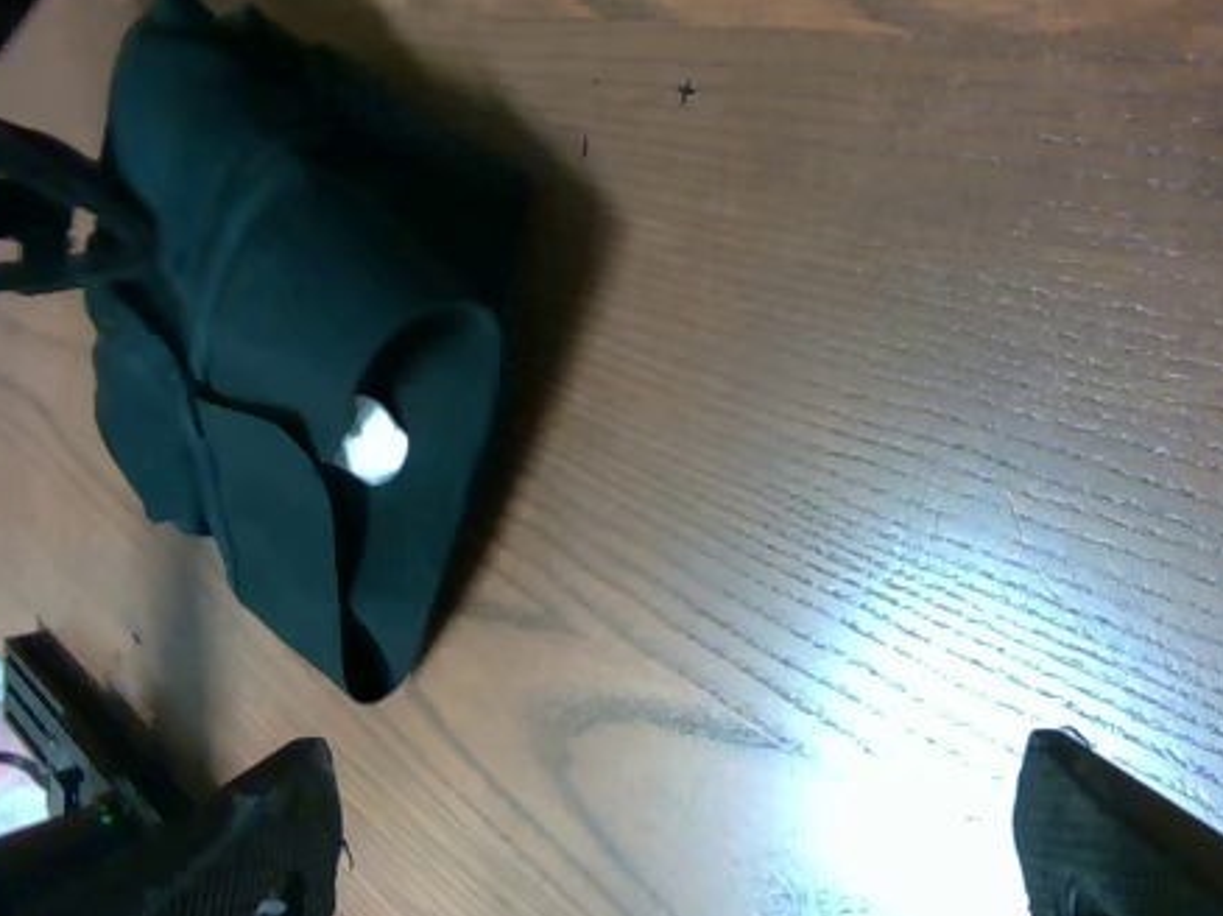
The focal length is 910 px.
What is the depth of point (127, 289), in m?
0.338
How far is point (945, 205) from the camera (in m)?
0.204
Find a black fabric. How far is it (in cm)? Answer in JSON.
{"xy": [316, 300], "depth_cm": 26.6}
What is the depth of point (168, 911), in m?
0.064
